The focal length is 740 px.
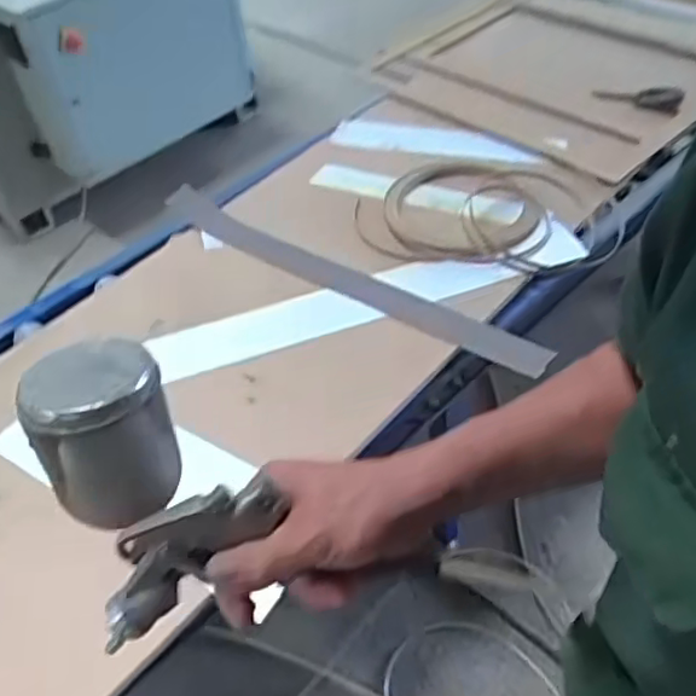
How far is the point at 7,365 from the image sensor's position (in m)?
1.18

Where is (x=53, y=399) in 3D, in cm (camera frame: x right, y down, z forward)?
(-15.7, 2.7, 39.4)

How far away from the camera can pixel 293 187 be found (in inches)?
58.06

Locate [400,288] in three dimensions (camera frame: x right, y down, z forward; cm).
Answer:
(9.1, -10.4, 128.1)

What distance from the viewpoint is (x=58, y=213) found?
2551 millimetres

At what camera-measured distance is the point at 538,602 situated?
143.6 cm

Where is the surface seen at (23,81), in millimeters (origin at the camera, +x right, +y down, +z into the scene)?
(-963, -791, 2192)

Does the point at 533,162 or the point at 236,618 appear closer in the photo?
the point at 236,618

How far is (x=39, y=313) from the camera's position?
1.35m

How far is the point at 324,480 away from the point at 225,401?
0.70 metres

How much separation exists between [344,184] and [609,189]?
0.51 m

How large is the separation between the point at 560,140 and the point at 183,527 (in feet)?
4.54

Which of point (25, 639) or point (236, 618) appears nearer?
point (236, 618)

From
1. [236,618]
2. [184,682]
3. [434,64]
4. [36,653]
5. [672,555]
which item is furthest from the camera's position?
[434,64]

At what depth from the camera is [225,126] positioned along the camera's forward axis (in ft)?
8.77

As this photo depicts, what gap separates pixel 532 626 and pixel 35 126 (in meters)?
2.01

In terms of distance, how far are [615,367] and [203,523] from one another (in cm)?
28.4

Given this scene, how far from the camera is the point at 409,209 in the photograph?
1394mm

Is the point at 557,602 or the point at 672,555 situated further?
the point at 557,602

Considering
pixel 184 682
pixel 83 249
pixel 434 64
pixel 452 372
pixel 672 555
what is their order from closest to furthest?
1. pixel 672 555
2. pixel 452 372
3. pixel 184 682
4. pixel 434 64
5. pixel 83 249

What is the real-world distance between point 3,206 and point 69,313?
1397 millimetres

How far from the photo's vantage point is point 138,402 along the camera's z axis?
0.40 m

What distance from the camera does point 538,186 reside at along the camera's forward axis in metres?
1.41
